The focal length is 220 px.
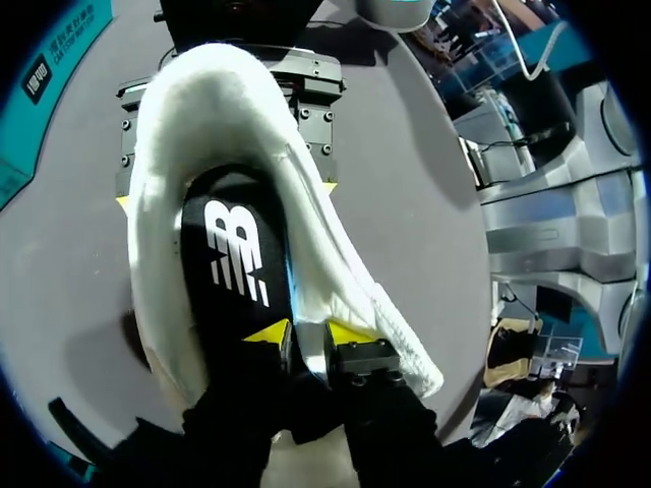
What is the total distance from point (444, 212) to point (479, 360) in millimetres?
290

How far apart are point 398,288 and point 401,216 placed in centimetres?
7.3

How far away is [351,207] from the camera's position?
0.185 meters

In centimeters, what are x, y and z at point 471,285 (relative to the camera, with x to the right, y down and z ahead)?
(22.6, 6.3, 25.2)

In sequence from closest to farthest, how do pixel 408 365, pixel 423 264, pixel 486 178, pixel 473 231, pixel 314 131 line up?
1. pixel 408 365
2. pixel 314 131
3. pixel 423 264
4. pixel 473 231
5. pixel 486 178

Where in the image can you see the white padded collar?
(340,276)

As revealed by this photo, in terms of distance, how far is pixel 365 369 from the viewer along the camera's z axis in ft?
0.245

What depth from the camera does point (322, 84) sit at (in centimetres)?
9.4

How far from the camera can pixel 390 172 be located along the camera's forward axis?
0.208 metres

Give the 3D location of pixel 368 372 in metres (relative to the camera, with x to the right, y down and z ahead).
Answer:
(0.021, 0.053, 0.074)

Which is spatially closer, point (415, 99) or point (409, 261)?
point (409, 261)

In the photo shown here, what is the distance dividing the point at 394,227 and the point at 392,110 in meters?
0.155

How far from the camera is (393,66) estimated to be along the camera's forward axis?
0.244 meters

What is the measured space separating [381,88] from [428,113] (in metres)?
0.093

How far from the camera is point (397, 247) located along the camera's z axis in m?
0.201

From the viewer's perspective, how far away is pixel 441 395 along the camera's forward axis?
22.1 centimetres

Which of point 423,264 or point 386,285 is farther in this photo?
point 423,264

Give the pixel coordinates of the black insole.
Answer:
[229,253]

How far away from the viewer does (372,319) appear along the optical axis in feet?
0.301
